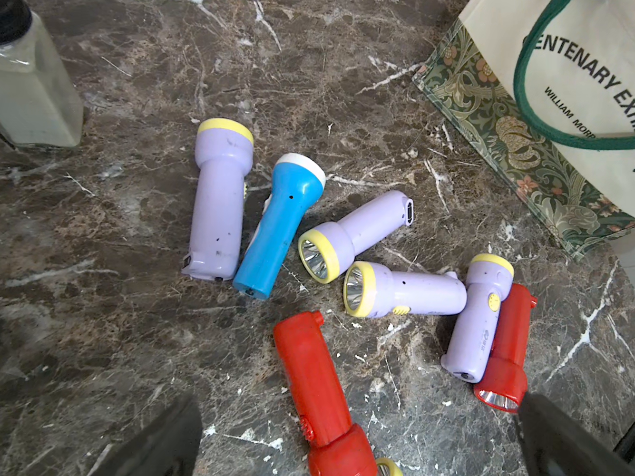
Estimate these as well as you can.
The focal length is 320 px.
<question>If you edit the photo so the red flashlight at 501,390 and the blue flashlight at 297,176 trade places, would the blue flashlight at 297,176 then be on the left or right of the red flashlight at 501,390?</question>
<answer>right</answer>
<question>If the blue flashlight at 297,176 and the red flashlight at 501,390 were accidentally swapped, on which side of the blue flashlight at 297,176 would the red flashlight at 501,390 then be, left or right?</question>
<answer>left</answer>
